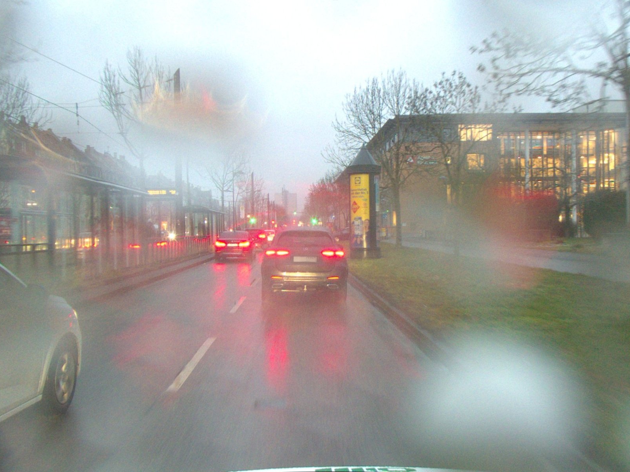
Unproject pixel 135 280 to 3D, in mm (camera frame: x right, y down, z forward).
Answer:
(-5035, 1181, 18014)

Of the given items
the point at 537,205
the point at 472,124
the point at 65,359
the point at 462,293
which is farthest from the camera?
the point at 537,205

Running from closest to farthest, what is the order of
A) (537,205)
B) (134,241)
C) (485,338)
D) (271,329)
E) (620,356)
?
(620,356)
(485,338)
(271,329)
(134,241)
(537,205)

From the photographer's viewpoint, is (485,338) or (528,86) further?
(528,86)

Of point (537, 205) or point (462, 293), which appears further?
point (537, 205)

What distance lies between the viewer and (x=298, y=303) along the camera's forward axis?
507 inches

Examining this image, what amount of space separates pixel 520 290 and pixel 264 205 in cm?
572

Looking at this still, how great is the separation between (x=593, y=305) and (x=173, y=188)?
23378mm

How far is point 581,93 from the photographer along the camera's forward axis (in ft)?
41.2

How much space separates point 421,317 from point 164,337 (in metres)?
4.01

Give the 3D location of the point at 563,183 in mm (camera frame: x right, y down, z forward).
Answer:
(16483, -3295, 41709)

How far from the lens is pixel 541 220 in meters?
50.2

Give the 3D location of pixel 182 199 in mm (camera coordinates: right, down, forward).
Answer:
(-6050, -1610, 29222)

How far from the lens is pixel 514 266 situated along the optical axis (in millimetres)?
19772

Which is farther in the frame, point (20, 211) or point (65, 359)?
point (20, 211)

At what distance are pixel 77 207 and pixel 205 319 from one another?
555 centimetres

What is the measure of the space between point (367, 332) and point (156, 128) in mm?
13453

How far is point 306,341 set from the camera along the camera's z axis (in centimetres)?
1283

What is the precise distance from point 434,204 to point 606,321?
6899 cm

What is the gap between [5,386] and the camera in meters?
4.28

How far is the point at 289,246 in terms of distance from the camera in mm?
12894

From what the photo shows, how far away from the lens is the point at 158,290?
1657cm

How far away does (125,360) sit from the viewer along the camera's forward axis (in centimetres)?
762
